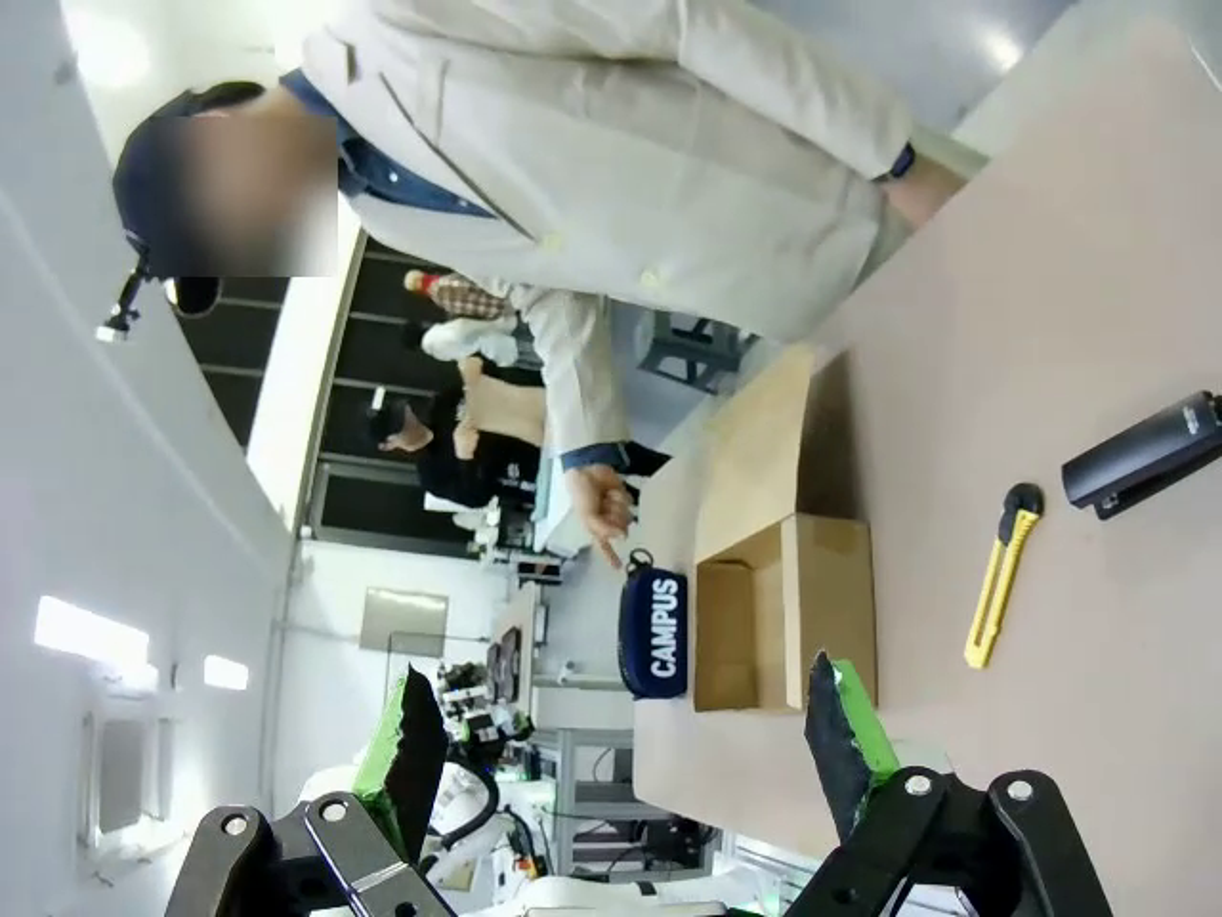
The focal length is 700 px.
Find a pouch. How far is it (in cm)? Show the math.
Pixel: (657, 635)
Edge pixels: (653, 566), (653, 698)
Apparent size = 698 - 566 = 132 px
Physical size: about 20.5 cm
Distance from the camera = focal length * physical size / apparent size = 700 * 20.5 / 132 = 108.7 cm
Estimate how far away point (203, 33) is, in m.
3.127
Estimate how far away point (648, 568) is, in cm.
109.0
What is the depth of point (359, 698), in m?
5.564
